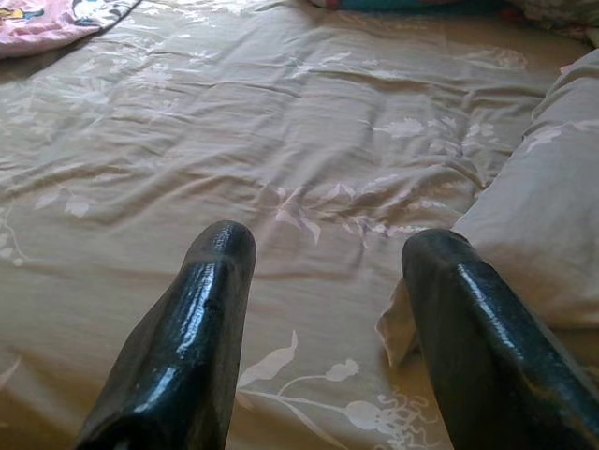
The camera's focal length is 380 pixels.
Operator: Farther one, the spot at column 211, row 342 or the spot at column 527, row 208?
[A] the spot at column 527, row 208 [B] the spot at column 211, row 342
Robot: A
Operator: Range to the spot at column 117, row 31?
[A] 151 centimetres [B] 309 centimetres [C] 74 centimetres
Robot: C
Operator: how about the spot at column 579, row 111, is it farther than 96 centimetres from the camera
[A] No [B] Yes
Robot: A
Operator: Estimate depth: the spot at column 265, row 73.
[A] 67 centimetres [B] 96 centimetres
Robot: A
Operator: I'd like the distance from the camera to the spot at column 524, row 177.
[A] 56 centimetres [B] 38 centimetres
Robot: B
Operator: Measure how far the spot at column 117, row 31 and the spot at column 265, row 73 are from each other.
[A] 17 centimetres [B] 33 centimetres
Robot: B
